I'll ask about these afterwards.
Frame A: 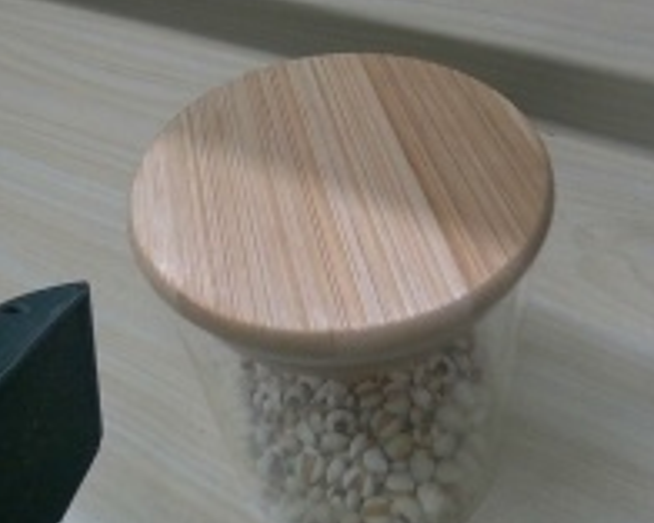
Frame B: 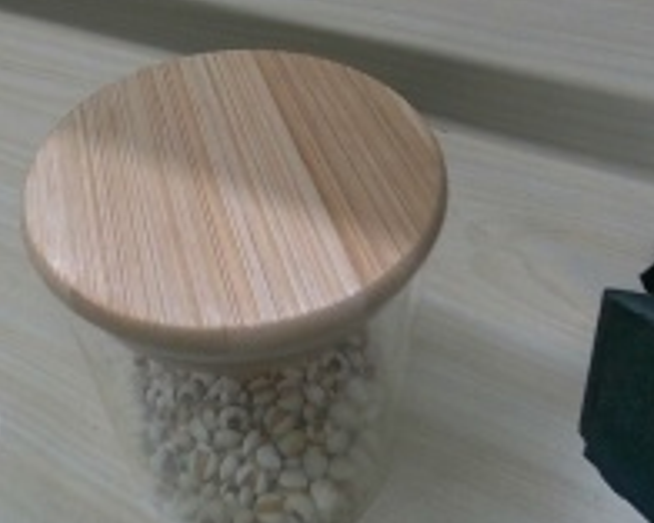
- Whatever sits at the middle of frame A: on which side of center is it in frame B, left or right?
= left
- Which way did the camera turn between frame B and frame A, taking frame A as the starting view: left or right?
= right
